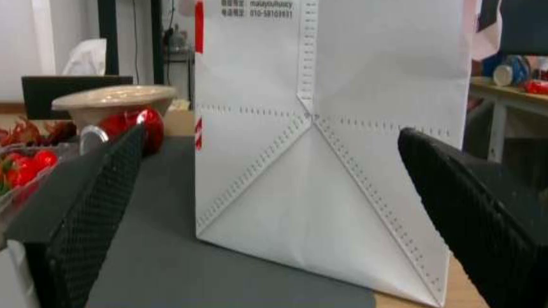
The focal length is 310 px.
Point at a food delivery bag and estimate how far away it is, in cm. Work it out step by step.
Position in the image: (331, 81)
Opposite edges: (195, 99), (466, 99)
Size in the image = 466 − 195 = 271 px
Actual size ≈ 19.5 cm
Distance from the camera = focal length × actual size / size in the image = 310 × 19.5 / 271 = 22.3 cm
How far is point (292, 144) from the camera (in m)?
0.241
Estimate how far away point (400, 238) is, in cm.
21.2
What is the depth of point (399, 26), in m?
0.199
